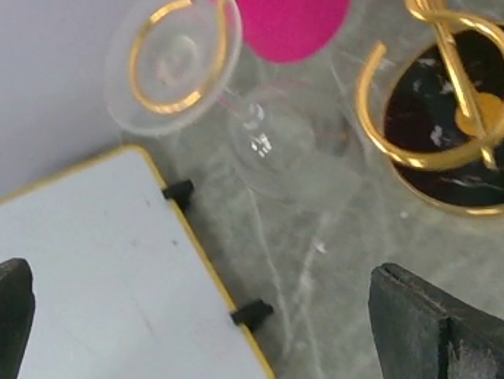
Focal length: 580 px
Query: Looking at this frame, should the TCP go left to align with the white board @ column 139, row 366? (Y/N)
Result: Y
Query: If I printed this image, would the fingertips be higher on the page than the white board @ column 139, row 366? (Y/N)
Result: Y
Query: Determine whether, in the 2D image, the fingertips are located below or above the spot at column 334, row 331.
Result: above
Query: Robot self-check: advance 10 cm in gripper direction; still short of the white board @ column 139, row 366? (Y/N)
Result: Y
